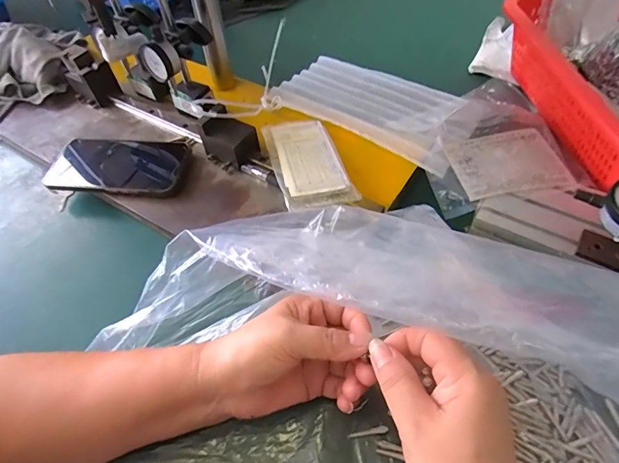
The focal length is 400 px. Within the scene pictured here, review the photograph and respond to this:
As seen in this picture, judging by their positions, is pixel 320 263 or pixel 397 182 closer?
pixel 320 263

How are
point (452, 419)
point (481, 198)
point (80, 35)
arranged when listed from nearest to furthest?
point (452, 419) → point (481, 198) → point (80, 35)

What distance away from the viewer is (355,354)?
269 millimetres

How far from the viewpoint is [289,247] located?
35.2 cm

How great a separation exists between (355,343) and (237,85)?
417 millimetres

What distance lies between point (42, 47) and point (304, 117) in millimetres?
383

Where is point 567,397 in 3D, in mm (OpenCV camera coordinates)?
(199, 128, 305)

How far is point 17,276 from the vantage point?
1.377 feet

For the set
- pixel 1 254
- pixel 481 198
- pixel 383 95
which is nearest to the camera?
pixel 481 198

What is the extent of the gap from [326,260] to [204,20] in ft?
1.11

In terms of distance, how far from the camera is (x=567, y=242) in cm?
36.0

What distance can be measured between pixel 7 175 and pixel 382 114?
0.49m

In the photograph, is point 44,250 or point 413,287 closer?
point 413,287

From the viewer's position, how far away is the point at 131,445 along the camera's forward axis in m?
0.29

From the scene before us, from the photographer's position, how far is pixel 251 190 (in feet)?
1.45

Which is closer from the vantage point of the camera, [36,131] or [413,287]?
[413,287]

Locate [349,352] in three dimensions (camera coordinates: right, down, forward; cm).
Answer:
(2.7, 8.2, 26.8)

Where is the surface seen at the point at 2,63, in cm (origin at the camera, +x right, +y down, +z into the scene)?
(-42.5, -23.3, 55.0)

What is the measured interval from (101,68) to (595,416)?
2.093ft

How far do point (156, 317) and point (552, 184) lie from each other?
396mm

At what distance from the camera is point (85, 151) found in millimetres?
483

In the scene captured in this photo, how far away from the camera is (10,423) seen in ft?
0.89

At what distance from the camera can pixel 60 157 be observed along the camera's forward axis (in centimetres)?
48.1
